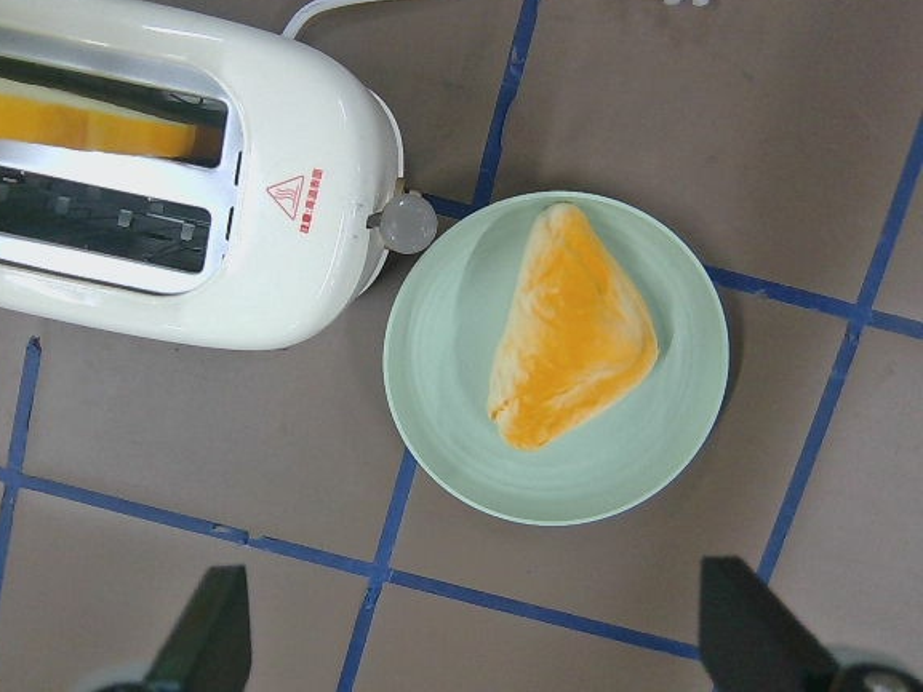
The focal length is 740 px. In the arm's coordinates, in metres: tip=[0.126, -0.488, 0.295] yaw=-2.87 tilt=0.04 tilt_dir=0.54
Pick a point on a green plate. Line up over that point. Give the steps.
Green plate: pixel (669, 438)
Spot straight below the gripper: (456, 354)
Offset right in the picture ~ 0.128 m
Offset up in the picture ~ -0.052 m
Picture right, in the arm's axes = (cos(yaw), sin(yaw)) = (cos(-2.87), sin(-2.87)) = (-0.963, -0.268)
Picture up, in the arm's axes = (-sin(yaw), cos(yaw)) = (0.268, -0.963)
Move = offset right * picture right + offset up * picture up = 0.128 * (-0.963, -0.268) + (-0.052) * (0.268, -0.963) = (-0.137, 0.016) m
Target = tip + move = (0.126, -0.488) + (-0.137, 0.016) = (-0.011, -0.472) m
Length of the move = sqrt((-0.137)**2 + 0.016**2) = 0.138 m
Lined up already (within 0.02 m)? 0.138 >= 0.02, so no
